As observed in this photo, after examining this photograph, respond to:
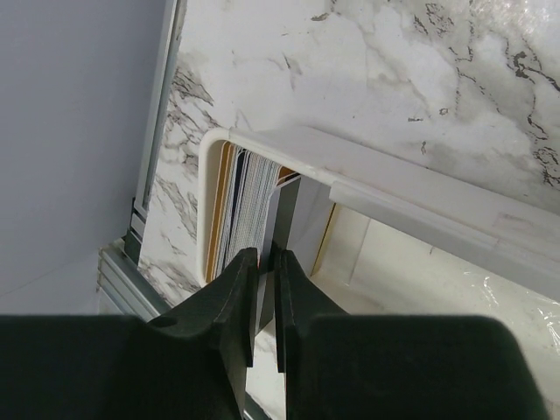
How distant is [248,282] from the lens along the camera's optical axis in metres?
0.110

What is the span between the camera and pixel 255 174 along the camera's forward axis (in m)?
0.144

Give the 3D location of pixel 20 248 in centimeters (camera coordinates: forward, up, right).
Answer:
(31.7, -3.2, -24.5)

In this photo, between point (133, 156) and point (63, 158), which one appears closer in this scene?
point (63, 158)

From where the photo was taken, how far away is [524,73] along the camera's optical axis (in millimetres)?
126

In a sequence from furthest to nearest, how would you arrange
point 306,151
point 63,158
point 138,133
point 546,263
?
point 138,133 > point 63,158 > point 306,151 > point 546,263

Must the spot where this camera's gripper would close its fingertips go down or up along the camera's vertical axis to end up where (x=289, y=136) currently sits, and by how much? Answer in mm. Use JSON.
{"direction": "up", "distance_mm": 59}

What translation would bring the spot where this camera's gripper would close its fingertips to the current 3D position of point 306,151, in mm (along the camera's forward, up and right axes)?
(2, 46, 17)

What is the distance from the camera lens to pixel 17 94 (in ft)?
0.750

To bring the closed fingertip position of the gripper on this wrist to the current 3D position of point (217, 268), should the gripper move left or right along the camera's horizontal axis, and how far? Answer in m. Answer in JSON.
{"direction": "left", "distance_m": 0.027}

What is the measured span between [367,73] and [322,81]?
0.025 m

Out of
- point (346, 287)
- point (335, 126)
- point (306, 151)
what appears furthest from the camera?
point (346, 287)

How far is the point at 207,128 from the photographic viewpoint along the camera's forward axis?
23.5 cm

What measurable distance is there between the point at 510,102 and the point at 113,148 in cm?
30.7

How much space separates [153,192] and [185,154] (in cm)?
6.5

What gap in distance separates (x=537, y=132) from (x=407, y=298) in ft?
0.328

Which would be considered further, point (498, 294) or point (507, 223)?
point (498, 294)

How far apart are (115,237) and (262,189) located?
0.327 meters

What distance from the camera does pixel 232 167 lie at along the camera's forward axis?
0.150 meters

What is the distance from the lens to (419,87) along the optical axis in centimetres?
14.9

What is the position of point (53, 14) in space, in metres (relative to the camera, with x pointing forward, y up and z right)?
(0.214, 0.126, -0.145)

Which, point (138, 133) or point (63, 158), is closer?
point (63, 158)

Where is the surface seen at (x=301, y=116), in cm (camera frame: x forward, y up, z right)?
(18.8, 5.4, 1.0)

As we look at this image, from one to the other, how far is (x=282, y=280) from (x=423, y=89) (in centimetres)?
10.6

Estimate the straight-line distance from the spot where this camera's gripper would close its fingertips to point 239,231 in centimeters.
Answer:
2.0

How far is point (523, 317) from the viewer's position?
15.6 centimetres

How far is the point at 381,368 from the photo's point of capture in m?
0.030
